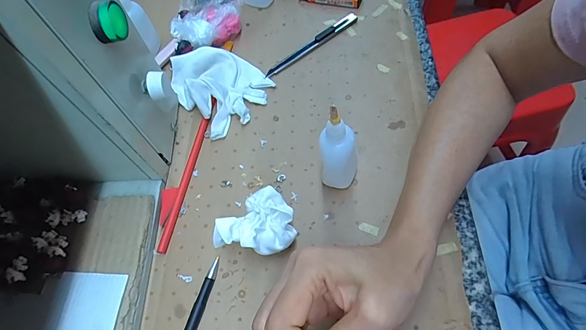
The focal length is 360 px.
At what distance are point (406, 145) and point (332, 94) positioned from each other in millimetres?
97

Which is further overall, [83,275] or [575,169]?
[575,169]

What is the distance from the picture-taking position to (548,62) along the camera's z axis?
275 mm

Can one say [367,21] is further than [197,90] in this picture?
Yes

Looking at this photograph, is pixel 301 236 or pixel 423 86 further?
pixel 423 86

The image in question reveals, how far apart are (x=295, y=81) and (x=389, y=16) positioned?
0.152 meters

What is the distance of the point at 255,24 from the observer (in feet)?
1.530

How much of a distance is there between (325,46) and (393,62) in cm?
8.0

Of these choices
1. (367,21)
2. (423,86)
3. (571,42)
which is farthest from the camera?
(367,21)

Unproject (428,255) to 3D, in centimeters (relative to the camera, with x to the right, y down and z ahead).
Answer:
(8.9, 5.9, 23.4)

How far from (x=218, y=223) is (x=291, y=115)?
0.144 meters

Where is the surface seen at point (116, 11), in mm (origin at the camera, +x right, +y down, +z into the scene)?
(-131, -114, 265)

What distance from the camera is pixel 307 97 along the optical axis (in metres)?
0.393

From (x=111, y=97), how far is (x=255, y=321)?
198 millimetres

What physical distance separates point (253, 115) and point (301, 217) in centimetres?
12.9

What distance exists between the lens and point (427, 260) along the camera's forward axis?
23.2cm

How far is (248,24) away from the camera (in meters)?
0.468

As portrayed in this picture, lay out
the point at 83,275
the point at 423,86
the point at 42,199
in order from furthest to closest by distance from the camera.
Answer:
the point at 423,86 > the point at 42,199 > the point at 83,275

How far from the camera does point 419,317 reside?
0.907 ft

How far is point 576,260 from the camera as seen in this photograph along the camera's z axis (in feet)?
1.148

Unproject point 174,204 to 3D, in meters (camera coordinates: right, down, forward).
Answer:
(-0.114, 0.038, 0.344)

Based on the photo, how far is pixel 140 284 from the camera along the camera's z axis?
30.1 centimetres

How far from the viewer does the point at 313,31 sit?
17.22 inches
